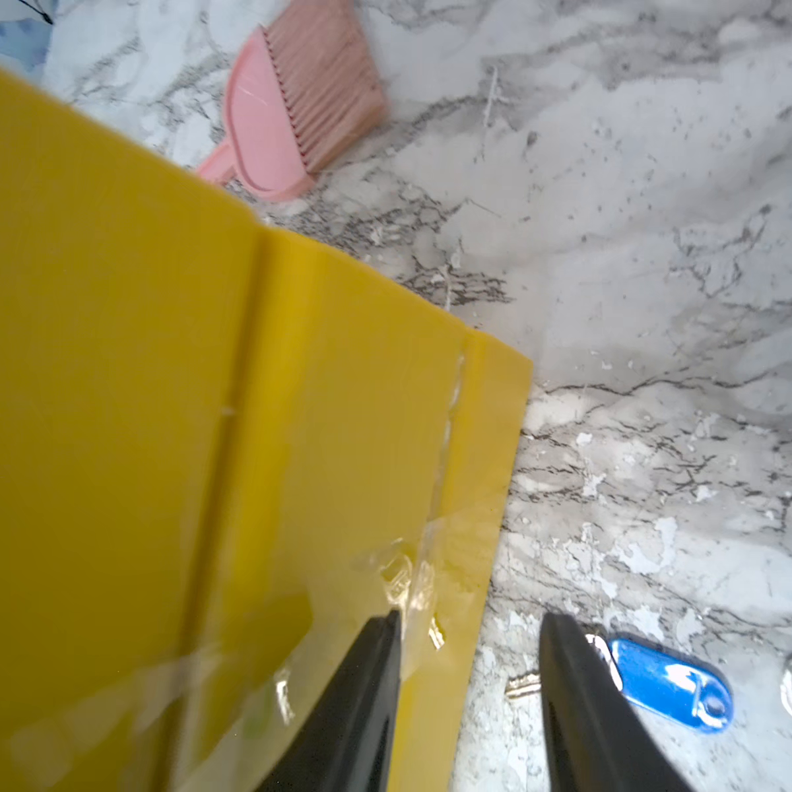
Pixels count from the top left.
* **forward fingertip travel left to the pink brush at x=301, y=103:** 258mm
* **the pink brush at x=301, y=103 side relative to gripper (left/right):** Left
